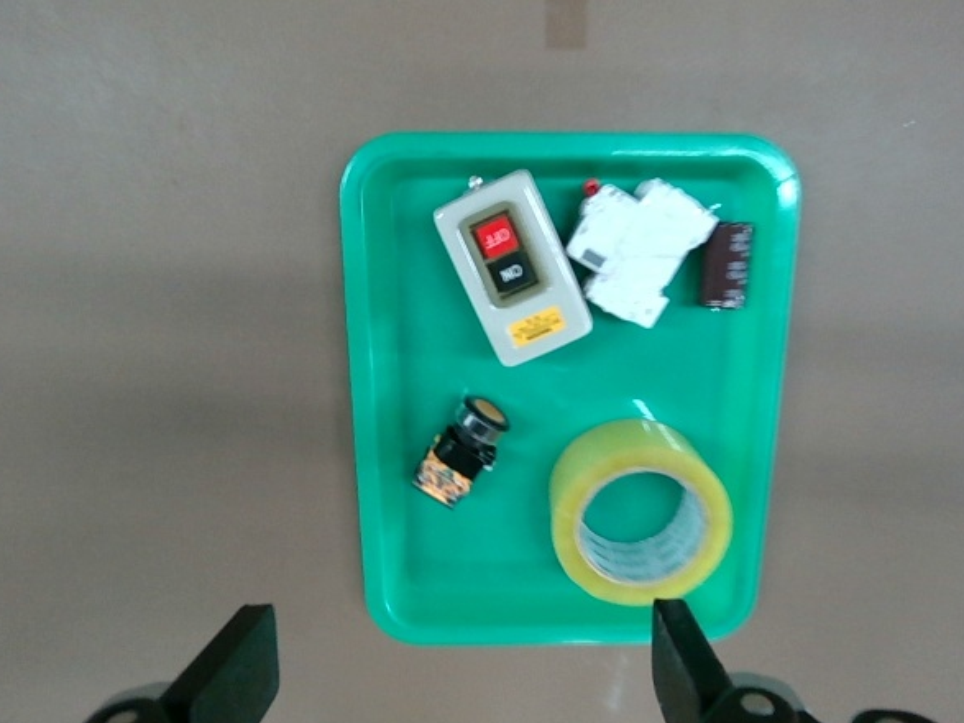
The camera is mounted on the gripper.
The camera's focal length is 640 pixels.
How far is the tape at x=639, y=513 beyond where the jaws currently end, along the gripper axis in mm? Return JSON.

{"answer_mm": 276}

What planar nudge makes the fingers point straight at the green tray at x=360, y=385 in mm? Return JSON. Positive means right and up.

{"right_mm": -81, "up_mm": 35}

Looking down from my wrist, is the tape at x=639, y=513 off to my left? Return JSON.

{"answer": false}

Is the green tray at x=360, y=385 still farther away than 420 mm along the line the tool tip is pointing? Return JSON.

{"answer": false}

